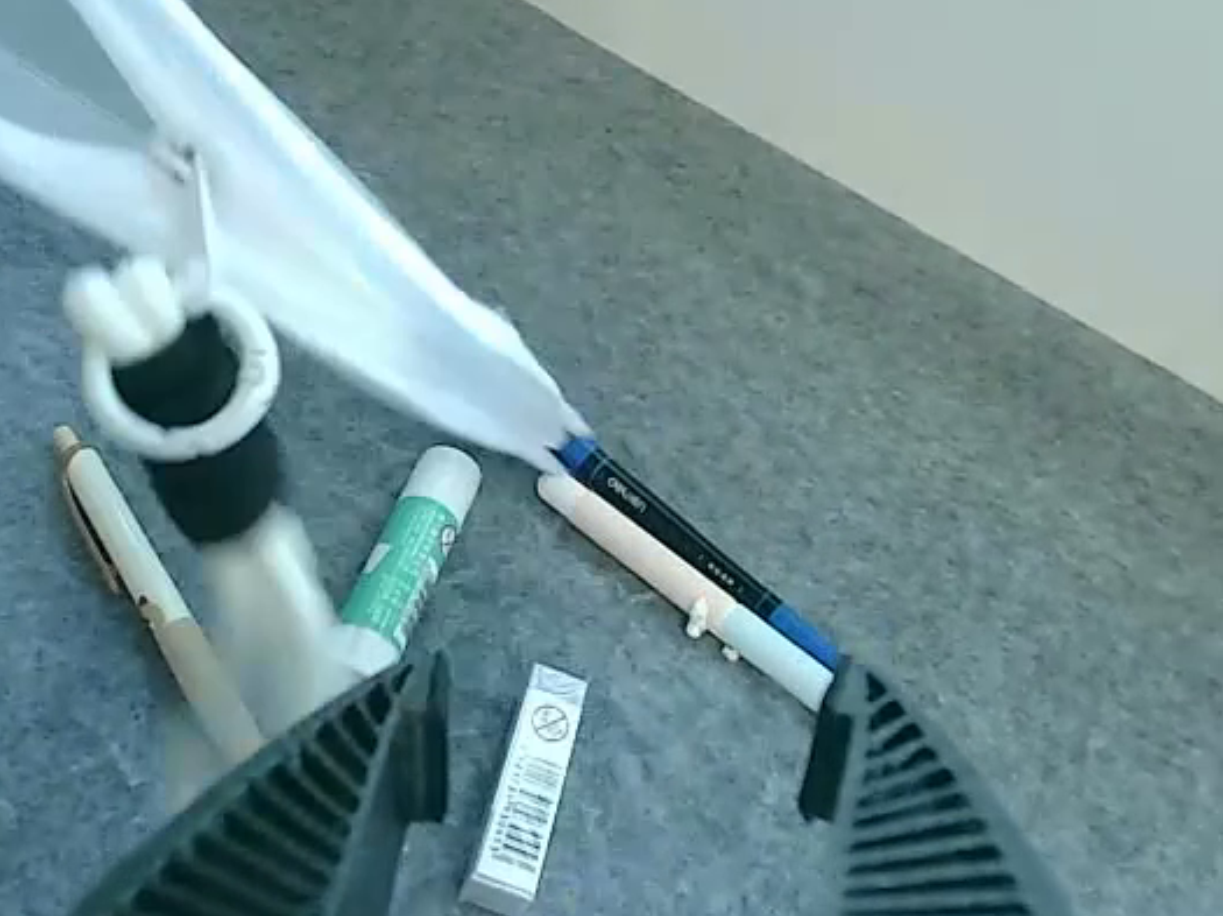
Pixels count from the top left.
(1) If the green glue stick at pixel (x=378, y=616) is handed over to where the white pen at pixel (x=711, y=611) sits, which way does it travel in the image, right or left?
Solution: right
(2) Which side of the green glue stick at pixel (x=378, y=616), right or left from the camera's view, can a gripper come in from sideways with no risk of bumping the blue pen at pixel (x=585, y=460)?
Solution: left
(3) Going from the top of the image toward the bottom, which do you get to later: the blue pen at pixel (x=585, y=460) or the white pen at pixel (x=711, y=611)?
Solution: the white pen
